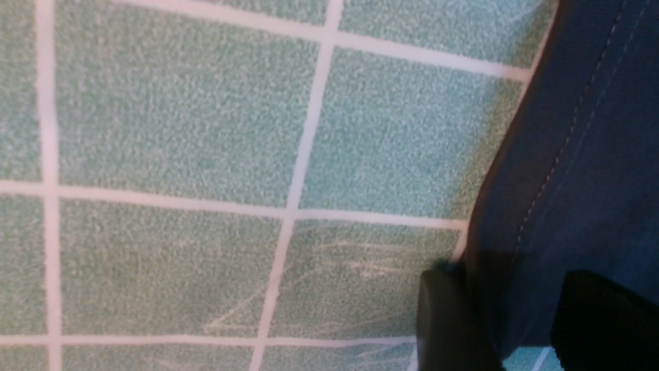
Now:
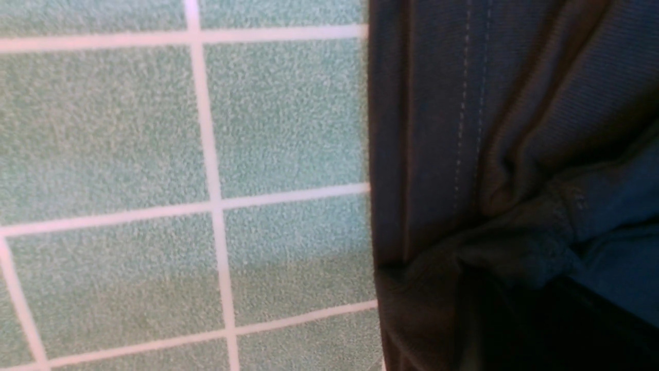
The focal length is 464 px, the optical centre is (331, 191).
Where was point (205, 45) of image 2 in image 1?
moved
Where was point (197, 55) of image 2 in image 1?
moved
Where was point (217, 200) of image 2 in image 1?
moved
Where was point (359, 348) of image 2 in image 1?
out of view
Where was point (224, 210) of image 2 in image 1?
moved
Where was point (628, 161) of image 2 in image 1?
out of view
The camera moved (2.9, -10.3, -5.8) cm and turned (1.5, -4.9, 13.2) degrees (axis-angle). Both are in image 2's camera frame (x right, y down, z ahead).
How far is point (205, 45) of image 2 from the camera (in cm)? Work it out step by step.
Match in image 1: it moved, so can't triangulate
Depth ≈ 9.9 cm
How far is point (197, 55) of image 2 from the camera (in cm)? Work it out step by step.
Match in image 1: it moved, so can't triangulate
Depth ≈ 9.9 cm
